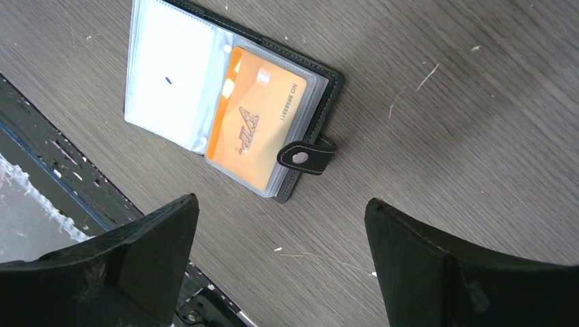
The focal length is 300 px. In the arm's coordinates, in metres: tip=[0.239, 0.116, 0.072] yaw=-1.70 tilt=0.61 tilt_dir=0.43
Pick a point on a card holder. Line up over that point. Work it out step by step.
Card holder: at (290, 153)
Going straight down, the gripper lands at: (301, 176)
Error right in the picture: about -0.003 m
Error up in the picture: about 0.018 m
Picture right, in the arm's axes = (cos(yaw), sin(yaw)) = (cos(-1.70), sin(-1.70)) = (-0.129, -0.992)
Picture up, in the arm's axes = (-sin(yaw), cos(yaw)) = (0.992, -0.129)
Move = error right * picture right + error up * picture up = -0.003 * (-0.129, -0.992) + 0.018 * (0.992, -0.129) = (0.018, 0.001) m
Goal = tip + move = (0.239, 0.116) + (0.018, 0.001) = (0.257, 0.117) m
Length of the move = sqrt(0.018^2 + 0.001^2) = 0.018 m
Lined up to begin with (within 0.02 m)? 0.018 < 0.02, so yes
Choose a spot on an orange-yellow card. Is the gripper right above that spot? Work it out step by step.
Orange-yellow card: at (264, 88)
Going straight down, the gripper lands at: (301, 176)
Error right in the picture: about -0.030 m
Error up in the picture: about 0.050 m
Picture right, in the arm's axes = (cos(yaw), sin(yaw)) = (cos(-1.70), sin(-1.70)) = (-0.129, -0.992)
Picture up, in the arm's axes = (-sin(yaw), cos(yaw)) = (0.992, -0.129)
Move = error right * picture right + error up * picture up = -0.030 * (-0.129, -0.992) + 0.050 * (0.992, -0.129) = (0.053, 0.023) m
Goal = tip + move = (0.239, 0.116) + (0.053, 0.023) = (0.292, 0.139) m
Length of the move = sqrt(0.053^2 + 0.023^2) = 0.058 m
Lined up (within 0.02 m)? 0.058 >= 0.02, so no
